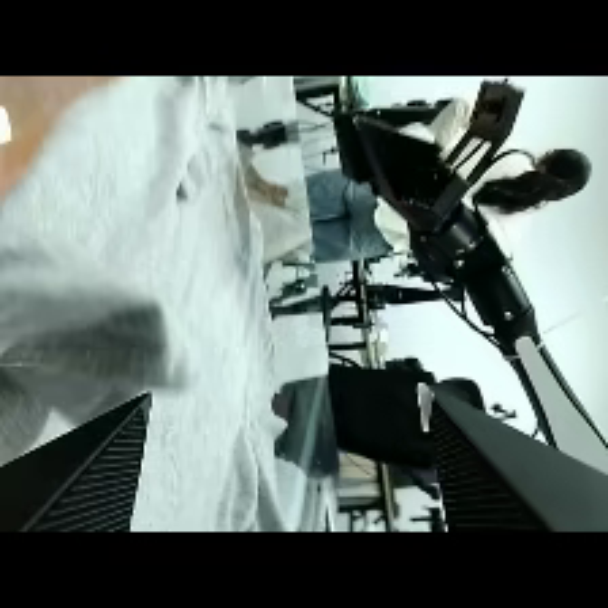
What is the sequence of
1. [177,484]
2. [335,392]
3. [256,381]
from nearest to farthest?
[177,484] → [256,381] → [335,392]

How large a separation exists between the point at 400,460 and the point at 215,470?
1.77m

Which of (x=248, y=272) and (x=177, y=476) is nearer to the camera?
(x=177, y=476)

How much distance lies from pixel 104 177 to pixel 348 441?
193.7cm

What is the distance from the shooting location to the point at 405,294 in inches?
105.04

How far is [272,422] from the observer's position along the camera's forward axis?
0.74m

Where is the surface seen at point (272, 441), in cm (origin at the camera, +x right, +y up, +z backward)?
(-1.2, -14.2, -73.0)

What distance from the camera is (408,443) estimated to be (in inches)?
83.47

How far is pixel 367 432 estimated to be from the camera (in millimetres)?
2166

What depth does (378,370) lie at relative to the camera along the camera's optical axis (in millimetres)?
2086

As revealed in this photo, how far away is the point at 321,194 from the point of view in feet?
7.59

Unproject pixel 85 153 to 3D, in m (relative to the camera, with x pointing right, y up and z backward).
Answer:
(-0.102, 0.083, -0.337)

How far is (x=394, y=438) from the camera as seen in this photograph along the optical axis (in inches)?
84.07

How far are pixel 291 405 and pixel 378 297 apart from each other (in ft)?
6.09

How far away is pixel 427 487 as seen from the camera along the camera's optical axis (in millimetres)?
3419

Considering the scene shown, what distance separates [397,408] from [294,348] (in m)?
1.24

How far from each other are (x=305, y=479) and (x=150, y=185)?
1.958 feet

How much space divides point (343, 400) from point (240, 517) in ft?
5.42

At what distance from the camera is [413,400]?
205.8 cm

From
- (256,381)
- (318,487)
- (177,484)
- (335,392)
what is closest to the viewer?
(177,484)

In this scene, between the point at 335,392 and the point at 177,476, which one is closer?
the point at 177,476

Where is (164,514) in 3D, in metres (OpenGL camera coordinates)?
(-0.071, -0.120, -0.390)

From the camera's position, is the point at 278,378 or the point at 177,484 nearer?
the point at 177,484
